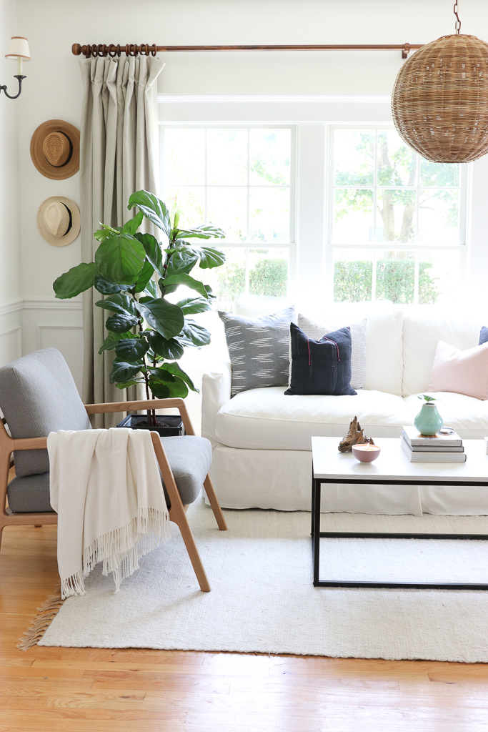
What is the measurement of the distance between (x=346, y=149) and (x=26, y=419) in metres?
2.81

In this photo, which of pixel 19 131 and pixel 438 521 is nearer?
pixel 438 521

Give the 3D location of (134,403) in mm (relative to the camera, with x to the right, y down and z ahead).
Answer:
(-501, 172, 2924)

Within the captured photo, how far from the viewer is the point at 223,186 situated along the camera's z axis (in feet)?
14.0

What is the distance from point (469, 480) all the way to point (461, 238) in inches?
91.5

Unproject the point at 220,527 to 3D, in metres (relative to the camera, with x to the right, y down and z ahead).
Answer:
(-0.11, 0.75, 2.97)

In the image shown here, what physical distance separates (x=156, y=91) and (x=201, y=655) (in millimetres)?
3307

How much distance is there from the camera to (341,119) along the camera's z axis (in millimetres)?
4074

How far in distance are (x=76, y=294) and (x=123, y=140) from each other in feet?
4.38

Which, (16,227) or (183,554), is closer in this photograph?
(183,554)

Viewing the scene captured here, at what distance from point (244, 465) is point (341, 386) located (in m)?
0.69

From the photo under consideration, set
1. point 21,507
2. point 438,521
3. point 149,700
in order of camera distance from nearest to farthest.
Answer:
point 149,700
point 21,507
point 438,521

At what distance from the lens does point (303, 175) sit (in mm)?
4145

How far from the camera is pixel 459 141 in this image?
2.17m

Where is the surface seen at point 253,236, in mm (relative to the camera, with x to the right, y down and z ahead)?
(63, -870, 4305)

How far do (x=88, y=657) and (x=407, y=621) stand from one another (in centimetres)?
109

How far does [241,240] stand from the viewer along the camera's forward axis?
4.31 m

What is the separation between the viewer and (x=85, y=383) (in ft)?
13.3

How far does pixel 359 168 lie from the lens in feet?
13.8

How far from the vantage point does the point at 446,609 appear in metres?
2.31

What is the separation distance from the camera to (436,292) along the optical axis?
13.9 feet

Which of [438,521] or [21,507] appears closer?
[21,507]

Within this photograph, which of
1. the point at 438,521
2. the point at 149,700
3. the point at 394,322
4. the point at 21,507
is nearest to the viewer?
the point at 149,700
